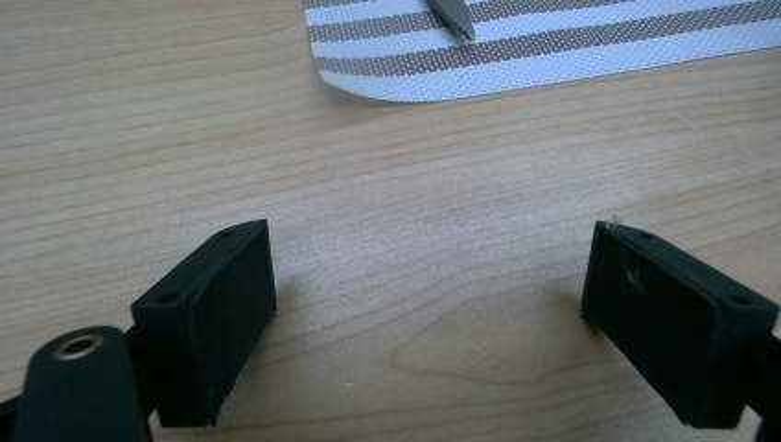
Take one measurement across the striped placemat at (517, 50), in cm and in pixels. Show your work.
Real size ≈ 16.2 cm
Edge pixels: (312, 50), (748, 50)
Size in the image = 748 − 312 = 436 px
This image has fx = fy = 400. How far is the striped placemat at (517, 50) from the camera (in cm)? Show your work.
Distance = focal length × real size ÷ size in the image = 400 × 16.2 ÷ 436 = 14.9 cm
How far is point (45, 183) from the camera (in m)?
0.120
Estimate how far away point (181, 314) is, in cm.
6.1
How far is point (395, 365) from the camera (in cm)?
9.6
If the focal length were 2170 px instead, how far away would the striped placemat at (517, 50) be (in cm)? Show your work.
Distance = focal length × real size ÷ size in the image = 2170 × 16.2 ÷ 436 = 80.6 cm
